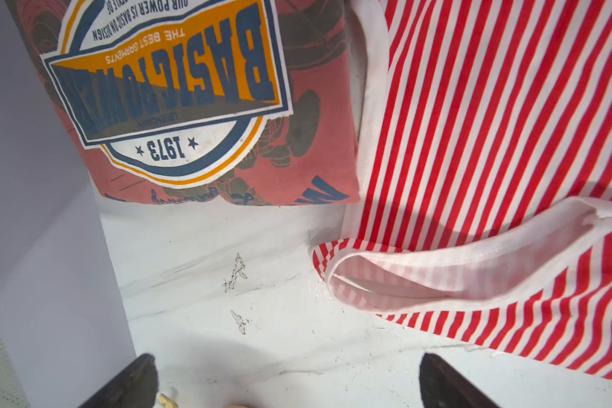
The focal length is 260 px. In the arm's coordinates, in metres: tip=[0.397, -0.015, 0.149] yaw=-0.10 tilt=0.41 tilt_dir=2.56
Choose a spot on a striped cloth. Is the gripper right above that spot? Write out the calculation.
Striped cloth: pixel (526, 119)
Spot straight below the gripper: (341, 253)
Gap right in the image ≈ 0.100 m
Gap up in the image ≈ 0.085 m
Image right, in the arm's axes = (cos(yaw), sin(yaw)) = (cos(-0.10), sin(-0.10)) = (0.995, -0.100)
Image up, in the arm's axes = (-sin(yaw), cos(yaw)) = (0.100, 0.995)
Move = gap right × image right + gap up × image up = 0.100 × (0.995, -0.100) + 0.085 × (0.100, 0.995) = (0.108, 0.075) m
New position = tip + move = (0.397, -0.015) + (0.108, 0.075) = (0.505, 0.060) m
Length of the move = √(0.108² + 0.075²) = 0.131 m
Lined up (within 0.02 m)? 0.131 ≥ 0.02, so no
